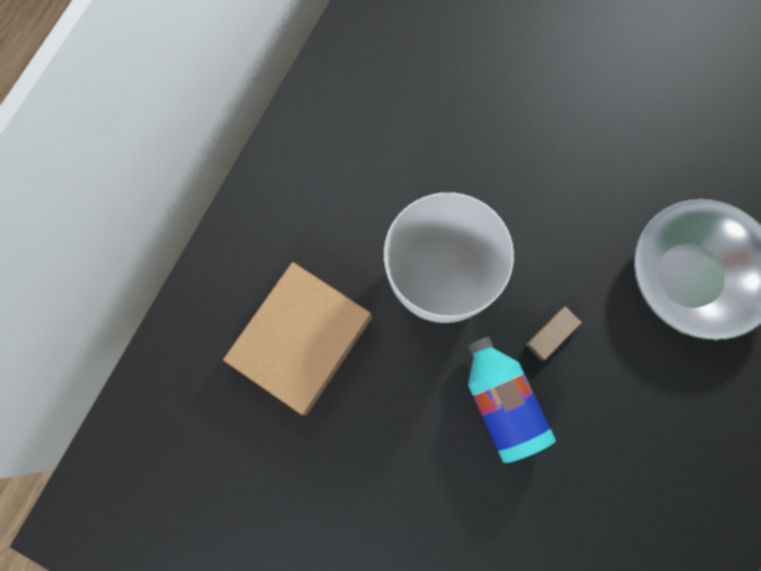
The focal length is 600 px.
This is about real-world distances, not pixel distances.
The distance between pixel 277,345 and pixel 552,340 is 361mm.
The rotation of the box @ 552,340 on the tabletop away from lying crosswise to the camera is 44 degrees.
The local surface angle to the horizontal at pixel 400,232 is 84 degrees.
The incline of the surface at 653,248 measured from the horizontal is 34 degrees.
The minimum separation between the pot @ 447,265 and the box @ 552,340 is 82mm.
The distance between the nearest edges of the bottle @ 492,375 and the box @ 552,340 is 34mm.
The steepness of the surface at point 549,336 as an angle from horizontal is 0 degrees.
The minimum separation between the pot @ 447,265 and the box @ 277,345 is 43mm.
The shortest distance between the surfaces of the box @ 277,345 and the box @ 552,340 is 211mm.
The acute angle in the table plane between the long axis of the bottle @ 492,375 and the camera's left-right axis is 67 degrees.
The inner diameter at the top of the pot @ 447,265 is 148mm.
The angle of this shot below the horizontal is 78 degrees.
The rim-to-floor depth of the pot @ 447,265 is 132mm.
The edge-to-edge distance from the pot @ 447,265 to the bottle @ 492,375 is 33mm.
